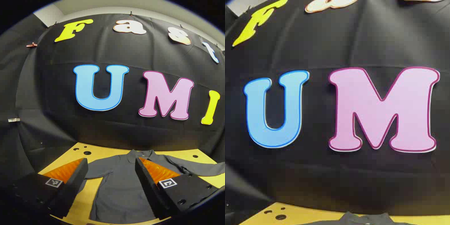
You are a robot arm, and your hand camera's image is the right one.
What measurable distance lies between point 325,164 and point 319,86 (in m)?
0.336

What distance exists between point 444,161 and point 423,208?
10.15 inches

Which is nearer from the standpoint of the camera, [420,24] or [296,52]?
[420,24]

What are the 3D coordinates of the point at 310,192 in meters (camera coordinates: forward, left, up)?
(0.738, 0.149, -0.373)

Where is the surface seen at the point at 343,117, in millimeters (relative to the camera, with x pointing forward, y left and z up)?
(652, -23, -21)

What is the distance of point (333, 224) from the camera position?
582mm

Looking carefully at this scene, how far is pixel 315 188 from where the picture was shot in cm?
72.6

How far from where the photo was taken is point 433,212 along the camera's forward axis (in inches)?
22.29

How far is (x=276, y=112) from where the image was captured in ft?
2.483

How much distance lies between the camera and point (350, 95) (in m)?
0.647

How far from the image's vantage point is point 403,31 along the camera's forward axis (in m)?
0.625

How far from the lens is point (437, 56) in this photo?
579 mm

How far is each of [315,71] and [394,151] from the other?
18.43 inches

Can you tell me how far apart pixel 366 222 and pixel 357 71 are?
0.638 metres

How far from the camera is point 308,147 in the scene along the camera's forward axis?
71.3 centimetres

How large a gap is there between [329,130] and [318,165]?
0.167m

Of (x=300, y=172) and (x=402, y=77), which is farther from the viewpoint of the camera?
(x=300, y=172)

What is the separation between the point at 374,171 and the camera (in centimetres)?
63.7

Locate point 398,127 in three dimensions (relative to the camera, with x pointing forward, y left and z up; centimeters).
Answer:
(59.5, -21.0, -5.9)

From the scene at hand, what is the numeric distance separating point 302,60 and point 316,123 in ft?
0.993
